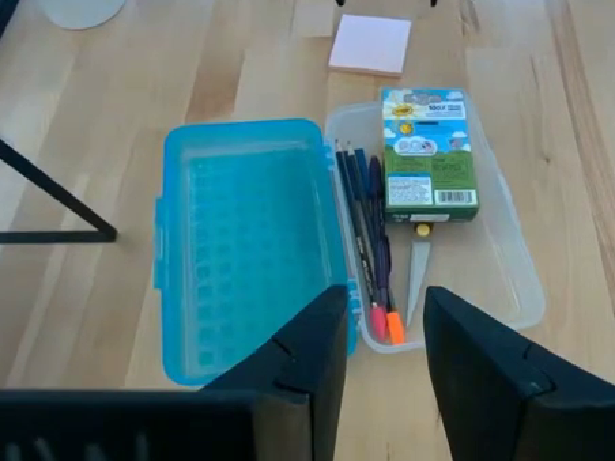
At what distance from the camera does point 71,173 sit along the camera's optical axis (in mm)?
441

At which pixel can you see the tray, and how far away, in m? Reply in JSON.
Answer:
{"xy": [514, 278], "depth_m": 0.339}

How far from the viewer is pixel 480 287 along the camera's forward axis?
1.118 ft

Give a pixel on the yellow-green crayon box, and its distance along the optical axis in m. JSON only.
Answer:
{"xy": [426, 157], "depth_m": 0.351}

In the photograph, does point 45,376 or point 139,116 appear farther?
point 139,116

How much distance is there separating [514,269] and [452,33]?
10.78 inches

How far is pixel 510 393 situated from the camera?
5.8cm

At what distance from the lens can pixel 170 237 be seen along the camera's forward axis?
357 millimetres

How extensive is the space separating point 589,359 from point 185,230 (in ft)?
1.087

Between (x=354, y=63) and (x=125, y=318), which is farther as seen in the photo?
(x=354, y=63)

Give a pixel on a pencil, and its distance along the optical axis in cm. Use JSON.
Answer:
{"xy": [365, 249], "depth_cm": 35.6}

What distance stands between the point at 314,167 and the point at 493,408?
347 mm

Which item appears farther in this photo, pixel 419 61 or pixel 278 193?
pixel 419 61

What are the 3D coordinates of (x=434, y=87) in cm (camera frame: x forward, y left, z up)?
(43.5, -12.9, 14.4)

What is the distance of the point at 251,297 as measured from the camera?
353mm

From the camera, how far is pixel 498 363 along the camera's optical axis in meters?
0.064

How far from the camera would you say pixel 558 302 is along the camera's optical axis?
1.079 feet

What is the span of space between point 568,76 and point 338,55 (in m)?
0.236

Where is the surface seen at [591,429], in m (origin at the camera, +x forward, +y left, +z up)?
(0.041, -0.029, -0.020)

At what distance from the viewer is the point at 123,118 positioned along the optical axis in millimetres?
464
